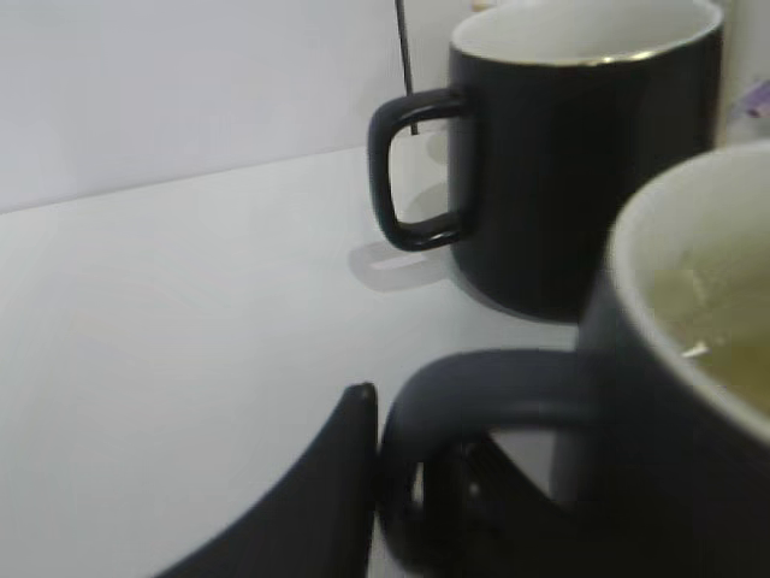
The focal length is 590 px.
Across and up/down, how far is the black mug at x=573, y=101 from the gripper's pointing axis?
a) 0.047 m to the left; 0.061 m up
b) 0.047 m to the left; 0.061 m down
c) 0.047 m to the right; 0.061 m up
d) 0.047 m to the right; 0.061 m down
c
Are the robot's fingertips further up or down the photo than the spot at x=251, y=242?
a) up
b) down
b
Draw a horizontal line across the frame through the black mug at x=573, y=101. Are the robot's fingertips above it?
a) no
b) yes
a
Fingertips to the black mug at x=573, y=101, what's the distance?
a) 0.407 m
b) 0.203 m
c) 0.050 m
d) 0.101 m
d
